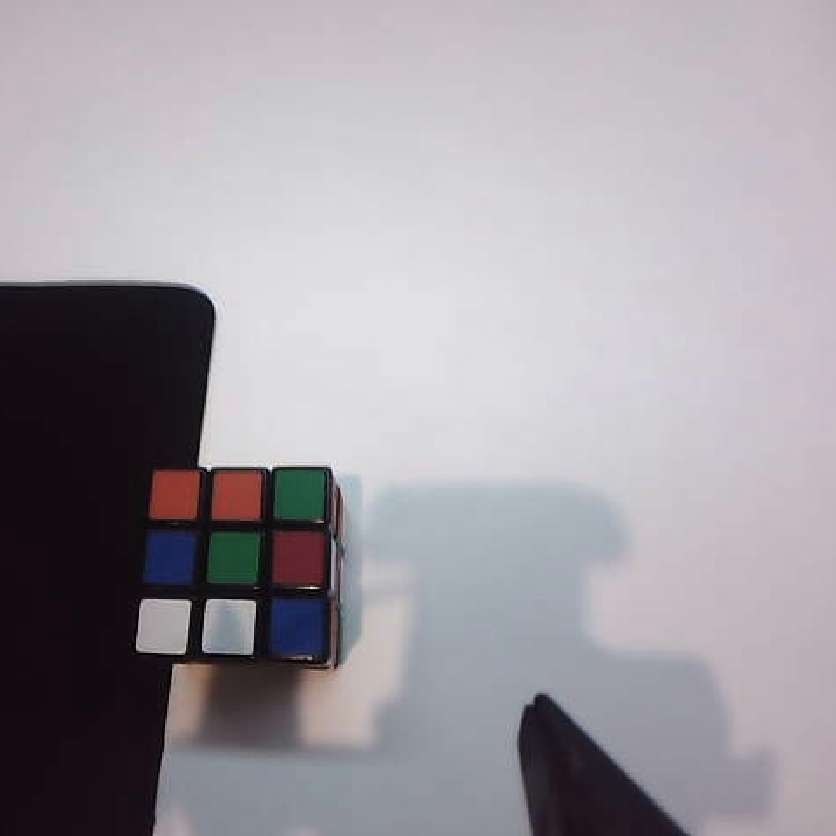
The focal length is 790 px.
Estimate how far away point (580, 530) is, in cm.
27.9
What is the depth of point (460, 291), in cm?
31.5
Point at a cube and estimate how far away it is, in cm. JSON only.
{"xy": [244, 540], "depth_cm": 23.3}
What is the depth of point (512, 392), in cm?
29.9
